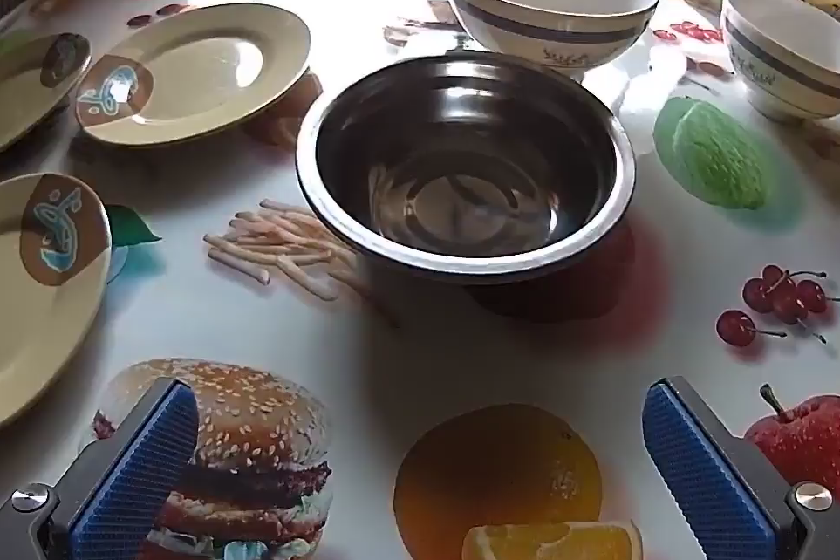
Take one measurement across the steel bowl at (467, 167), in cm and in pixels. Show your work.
True span ≈ 12.7 cm
Opposite edges: (297, 167), (633, 167)
Apparent span = 633 - 297 = 336 px
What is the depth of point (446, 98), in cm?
24.2
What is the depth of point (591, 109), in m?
0.216
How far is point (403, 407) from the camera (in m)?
0.172
